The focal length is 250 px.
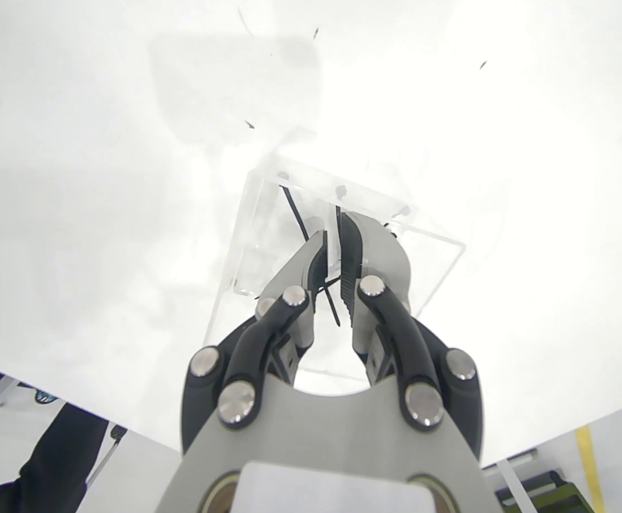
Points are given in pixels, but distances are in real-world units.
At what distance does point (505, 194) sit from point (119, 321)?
24.9 cm

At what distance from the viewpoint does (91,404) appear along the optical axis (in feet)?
0.72

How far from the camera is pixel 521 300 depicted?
17.5 centimetres

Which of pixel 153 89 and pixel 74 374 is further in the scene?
pixel 74 374

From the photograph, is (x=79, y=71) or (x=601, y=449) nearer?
(x=79, y=71)

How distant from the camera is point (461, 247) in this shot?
149mm

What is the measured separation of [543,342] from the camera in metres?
0.20

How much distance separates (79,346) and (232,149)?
6.68 inches

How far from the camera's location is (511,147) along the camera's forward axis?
0.380 ft

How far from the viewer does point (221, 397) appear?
0.06 m

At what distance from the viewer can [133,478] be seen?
5.630ft

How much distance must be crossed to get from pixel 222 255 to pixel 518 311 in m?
0.22

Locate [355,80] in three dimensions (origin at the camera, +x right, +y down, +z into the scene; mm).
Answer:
(20, -80, 101)

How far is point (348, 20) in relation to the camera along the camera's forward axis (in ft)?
0.29

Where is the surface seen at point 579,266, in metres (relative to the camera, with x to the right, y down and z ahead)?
(0.189, 0.006, 0.159)

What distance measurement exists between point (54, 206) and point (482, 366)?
31.2 centimetres

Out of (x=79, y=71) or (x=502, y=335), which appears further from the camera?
(x=502, y=335)
